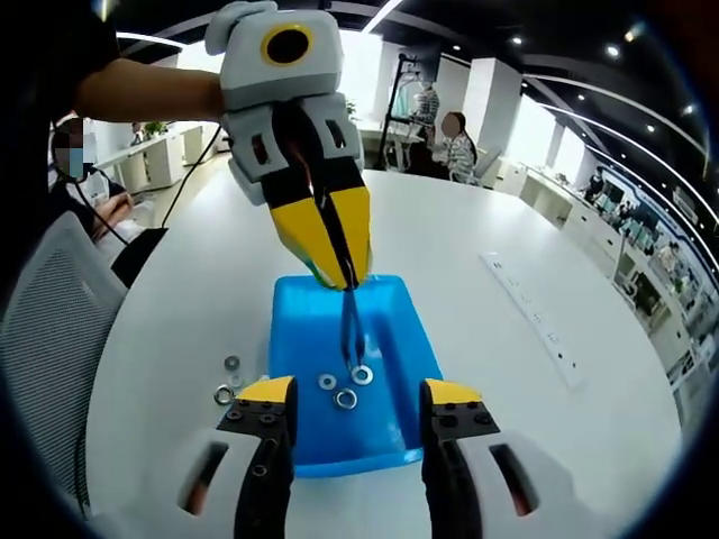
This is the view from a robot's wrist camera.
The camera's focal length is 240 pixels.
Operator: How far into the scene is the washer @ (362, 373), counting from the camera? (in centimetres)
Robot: 20.1
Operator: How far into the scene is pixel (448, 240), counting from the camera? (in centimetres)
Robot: 41.8
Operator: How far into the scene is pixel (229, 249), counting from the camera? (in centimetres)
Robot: 31.1
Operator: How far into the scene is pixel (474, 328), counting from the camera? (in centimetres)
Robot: 26.2
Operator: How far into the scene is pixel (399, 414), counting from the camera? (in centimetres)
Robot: 17.4
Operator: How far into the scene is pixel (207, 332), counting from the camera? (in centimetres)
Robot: 20.5
